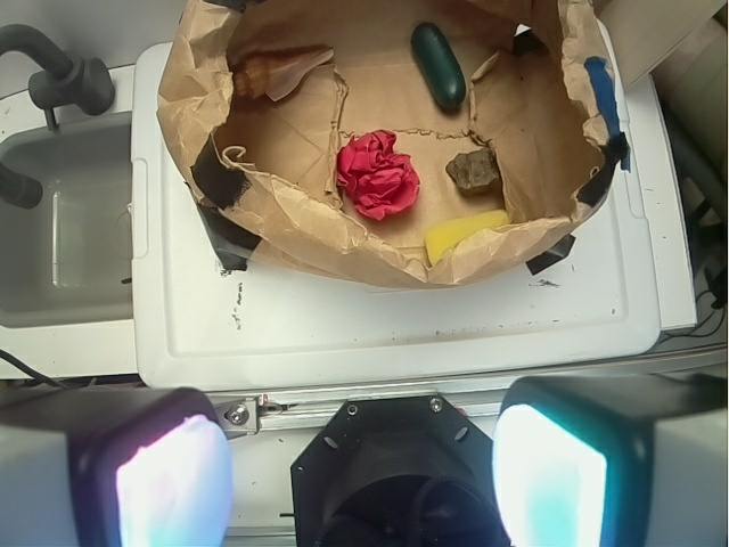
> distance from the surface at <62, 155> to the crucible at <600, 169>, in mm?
I can't see the crucible here.
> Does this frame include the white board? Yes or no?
yes
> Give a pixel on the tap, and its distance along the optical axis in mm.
<75, 89>, 299 millimetres
